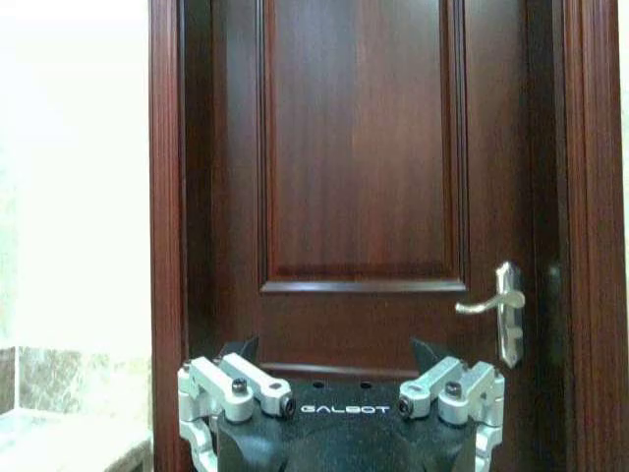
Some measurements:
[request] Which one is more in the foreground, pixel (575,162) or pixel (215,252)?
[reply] Pixel (575,162)
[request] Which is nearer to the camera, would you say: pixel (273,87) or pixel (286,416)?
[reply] Pixel (286,416)
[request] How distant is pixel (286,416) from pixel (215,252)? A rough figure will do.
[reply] Approximately 682 mm
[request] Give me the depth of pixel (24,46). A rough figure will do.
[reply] Approximately 787 mm
